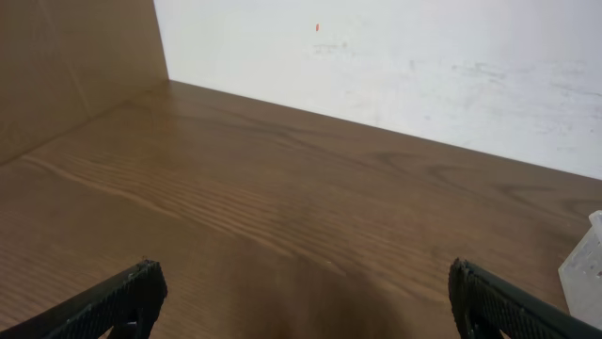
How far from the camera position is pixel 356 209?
42.6 cm

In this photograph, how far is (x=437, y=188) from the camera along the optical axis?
474 millimetres

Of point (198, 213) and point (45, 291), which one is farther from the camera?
point (198, 213)

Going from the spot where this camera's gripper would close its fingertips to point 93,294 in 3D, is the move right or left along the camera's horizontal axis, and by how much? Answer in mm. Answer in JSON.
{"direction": "left", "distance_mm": 47}

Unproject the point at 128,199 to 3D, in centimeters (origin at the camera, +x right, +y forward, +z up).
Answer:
(-23.6, 41.0, -3.9)

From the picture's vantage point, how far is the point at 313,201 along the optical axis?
434 mm

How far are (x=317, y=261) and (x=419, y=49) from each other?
38.4 centimetres

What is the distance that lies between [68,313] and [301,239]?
0.324 metres

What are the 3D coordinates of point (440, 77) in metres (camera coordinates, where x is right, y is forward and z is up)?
(0.234, 0.518, 0.158)

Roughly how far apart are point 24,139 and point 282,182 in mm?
404

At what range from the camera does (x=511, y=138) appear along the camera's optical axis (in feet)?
1.749

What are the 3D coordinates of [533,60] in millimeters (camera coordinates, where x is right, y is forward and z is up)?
(350, 459, 167)

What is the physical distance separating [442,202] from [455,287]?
1.281 ft

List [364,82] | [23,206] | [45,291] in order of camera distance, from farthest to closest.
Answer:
[364,82] > [23,206] > [45,291]

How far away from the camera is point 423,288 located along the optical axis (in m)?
0.336

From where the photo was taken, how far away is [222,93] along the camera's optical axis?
2.241 ft

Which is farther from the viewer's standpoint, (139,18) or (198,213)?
(139,18)

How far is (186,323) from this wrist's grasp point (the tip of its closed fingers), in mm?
249

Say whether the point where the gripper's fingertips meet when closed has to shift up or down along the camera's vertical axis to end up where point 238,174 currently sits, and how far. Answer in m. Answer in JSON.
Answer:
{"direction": "up", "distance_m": 0.027}

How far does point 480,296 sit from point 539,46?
1.718 feet

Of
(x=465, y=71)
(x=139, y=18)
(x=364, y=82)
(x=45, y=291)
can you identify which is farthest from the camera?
(x=139, y=18)

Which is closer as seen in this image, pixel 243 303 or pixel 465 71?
pixel 243 303

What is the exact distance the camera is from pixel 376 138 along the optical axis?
0.574 metres

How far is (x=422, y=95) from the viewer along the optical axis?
1.788 feet

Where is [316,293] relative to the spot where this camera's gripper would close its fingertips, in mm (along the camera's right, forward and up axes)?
(15, 228, -96)

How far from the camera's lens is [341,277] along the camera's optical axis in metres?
0.340

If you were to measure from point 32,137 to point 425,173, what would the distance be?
63.1 cm
